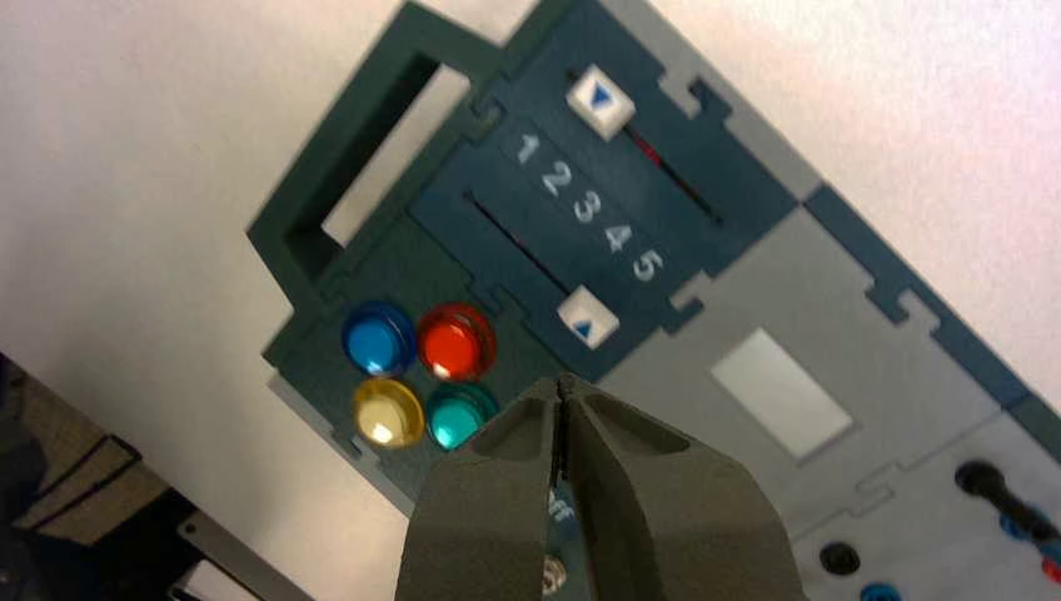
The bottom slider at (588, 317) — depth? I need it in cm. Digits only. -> 18.7
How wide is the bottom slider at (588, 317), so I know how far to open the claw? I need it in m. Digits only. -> 0.020
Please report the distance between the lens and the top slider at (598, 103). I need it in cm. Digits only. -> 16.5
